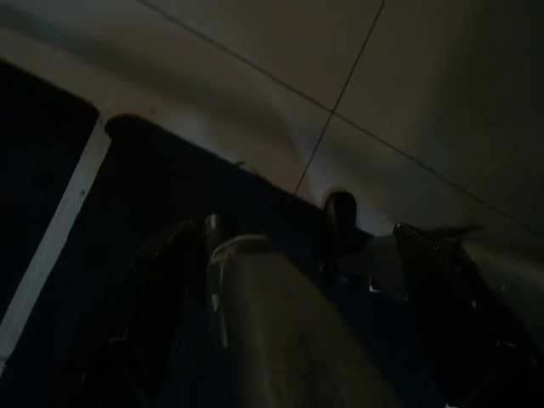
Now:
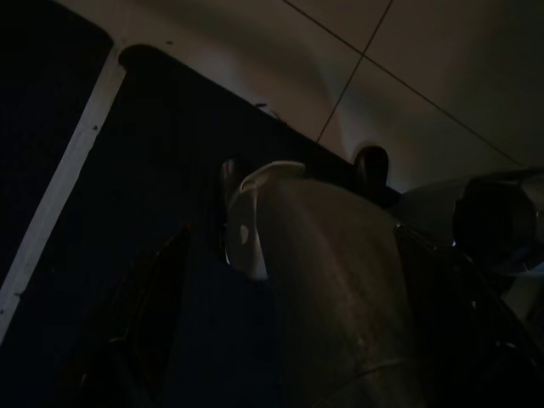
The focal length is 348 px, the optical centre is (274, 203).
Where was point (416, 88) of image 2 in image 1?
[384, 140]
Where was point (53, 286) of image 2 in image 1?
[41, 348]
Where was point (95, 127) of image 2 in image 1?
[82, 193]
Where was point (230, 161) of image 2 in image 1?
[213, 215]
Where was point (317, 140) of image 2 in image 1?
[294, 193]
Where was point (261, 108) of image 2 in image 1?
[240, 166]
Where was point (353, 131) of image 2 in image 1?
[327, 182]
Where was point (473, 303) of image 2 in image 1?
on the gripper
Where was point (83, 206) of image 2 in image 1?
[71, 267]
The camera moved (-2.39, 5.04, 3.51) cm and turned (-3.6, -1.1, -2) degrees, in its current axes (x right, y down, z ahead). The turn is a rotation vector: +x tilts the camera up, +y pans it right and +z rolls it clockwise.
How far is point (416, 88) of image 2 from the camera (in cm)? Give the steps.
Match in image 1: (384, 140)
Lens distortion: small
Without the rotation = (384, 140) rotated by (3.6, 1.1, 2) degrees = (395, 121)
Disparity in y = 121 - 88 = 33 px
Pixels from centre = 121 - 203 = -82 px
Depth = (focal length * move down - pixels from centre * move ahead) / disparity = (348 * 5.04 - (-82) * 3.51) / 33 = (1753.92 - (-287.82)) / 33 = 2041.74 / 33 = 61.9 cm
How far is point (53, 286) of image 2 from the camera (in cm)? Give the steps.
Match in image 1: (41, 348)
Lens distortion: small
Without the rotation = (41, 348) rotated by (3.6, 1.1, 2) degrees = (51, 314)
Disparity in y = 314 - 286 = 28 px
Pixels from centre = 314 - 203 = 111 px
Depth = (focal length * move down - pixels from centre * move ahead) / disparity = (348 * 5.04 - 111 * 3.51) / 28 = (1753.92 - 389.61) / 28 = 1364.31 / 28 = 48.7 cm
